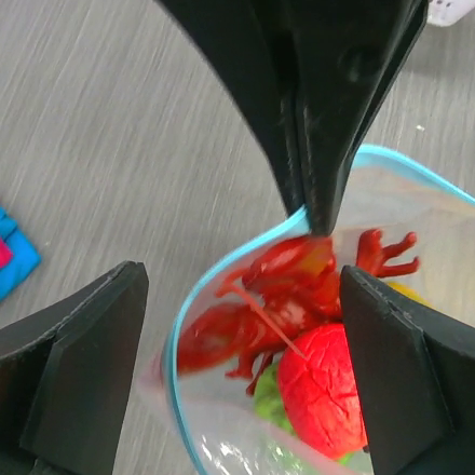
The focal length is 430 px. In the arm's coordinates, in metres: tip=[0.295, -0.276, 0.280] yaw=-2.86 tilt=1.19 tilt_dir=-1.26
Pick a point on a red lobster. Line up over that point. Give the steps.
Red lobster: at (295, 276)
Going straight down, the gripper lands at: (241, 274)
Gap right in the picture ≈ 0.020 m
Gap up in the picture ≈ 0.005 m
Picture right, in the arm's axes = (cos(yaw), sin(yaw)) = (cos(-2.86), sin(-2.86)) = (-0.961, -0.278)
Picture up, in the arm's axes = (-sin(yaw), cos(yaw)) = (0.278, -0.961)
Move = gap right × picture right + gap up × picture up = 0.020 × (-0.961, -0.278) + 0.005 × (0.278, -0.961) = (-0.018, -0.010) m
Target = tip + move = (0.295, -0.276) + (-0.018, -0.010) = (0.277, -0.286) m
Distance to move = √((-0.018)² + (-0.010)²) = 0.021 m
Lined up to begin with (within 0.02 m)? 0.021 ≥ 0.02, so no
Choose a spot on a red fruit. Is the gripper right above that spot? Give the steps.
Red fruit: at (316, 384)
Going straight down, the gripper lands at: (241, 274)
Gap right in the picture ≈ 0.031 m
Gap up in the picture ≈ -0.041 m
Picture right, in the arm's axes = (cos(yaw), sin(yaw)) = (cos(-2.86), sin(-2.86)) = (-0.961, -0.278)
Picture up, in the arm's axes = (-sin(yaw), cos(yaw)) = (0.278, -0.961)
Move = gap right × picture right + gap up × picture up = 0.031 × (-0.961, -0.278) + (-0.041) × (0.278, -0.961) = (-0.041, 0.031) m
Target = tip + move = (0.295, -0.276) + (-0.041, 0.031) = (0.254, -0.245) m
Distance to move = √((-0.041)² + 0.031²) = 0.051 m
Lined up (within 0.02 m)? 0.051 ≥ 0.02, so no
